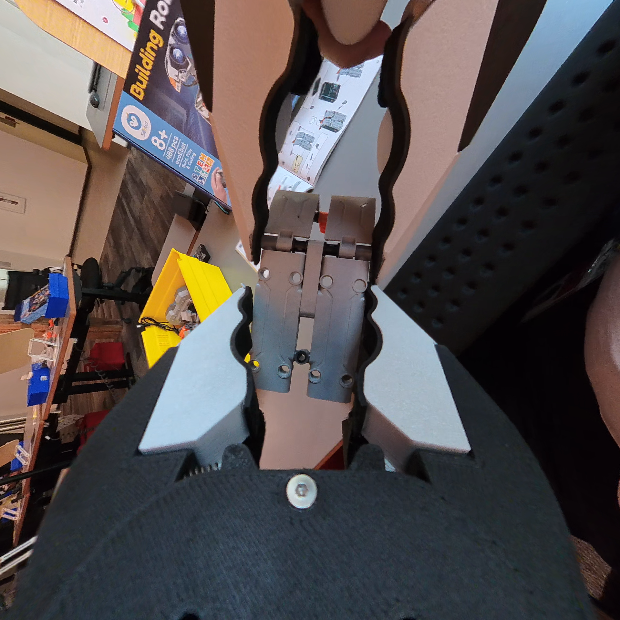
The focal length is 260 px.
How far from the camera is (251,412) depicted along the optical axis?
7.5cm

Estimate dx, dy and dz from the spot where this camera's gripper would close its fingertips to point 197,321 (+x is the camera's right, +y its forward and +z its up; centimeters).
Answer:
(-24.2, 40.6, -3.9)

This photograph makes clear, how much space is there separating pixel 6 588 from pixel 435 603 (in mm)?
6988

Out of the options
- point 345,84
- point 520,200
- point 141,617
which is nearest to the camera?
point 141,617

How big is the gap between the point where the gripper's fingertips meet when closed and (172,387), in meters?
0.09

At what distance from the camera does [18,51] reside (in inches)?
108.38

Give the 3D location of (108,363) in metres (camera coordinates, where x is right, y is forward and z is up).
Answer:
(-2.295, 2.965, -0.613)

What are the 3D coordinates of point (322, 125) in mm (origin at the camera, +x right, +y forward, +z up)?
(19, 407, 290)

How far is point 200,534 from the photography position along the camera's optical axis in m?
0.04

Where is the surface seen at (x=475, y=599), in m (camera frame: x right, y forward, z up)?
(0.024, 0.038, -0.042)

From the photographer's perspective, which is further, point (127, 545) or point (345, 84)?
point (345, 84)

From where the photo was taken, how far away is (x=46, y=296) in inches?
74.16

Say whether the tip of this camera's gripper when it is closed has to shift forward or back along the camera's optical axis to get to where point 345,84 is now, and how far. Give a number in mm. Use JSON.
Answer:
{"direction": "forward", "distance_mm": 234}

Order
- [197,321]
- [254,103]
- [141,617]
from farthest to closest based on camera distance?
[197,321] > [254,103] > [141,617]

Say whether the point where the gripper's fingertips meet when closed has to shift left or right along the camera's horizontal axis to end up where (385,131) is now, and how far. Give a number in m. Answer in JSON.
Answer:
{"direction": "right", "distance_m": 0.040}

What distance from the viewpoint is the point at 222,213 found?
589 mm

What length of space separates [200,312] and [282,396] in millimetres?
191

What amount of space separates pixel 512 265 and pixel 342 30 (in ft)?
0.72

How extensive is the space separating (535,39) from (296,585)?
16.44 inches

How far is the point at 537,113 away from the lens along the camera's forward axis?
22.3 cm

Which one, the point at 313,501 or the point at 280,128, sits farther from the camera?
the point at 280,128

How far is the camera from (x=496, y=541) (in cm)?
4.4

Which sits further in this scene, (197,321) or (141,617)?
(197,321)

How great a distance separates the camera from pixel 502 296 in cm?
23.1

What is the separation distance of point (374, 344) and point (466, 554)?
63mm

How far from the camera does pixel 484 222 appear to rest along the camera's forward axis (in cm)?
24.2

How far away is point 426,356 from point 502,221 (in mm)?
220
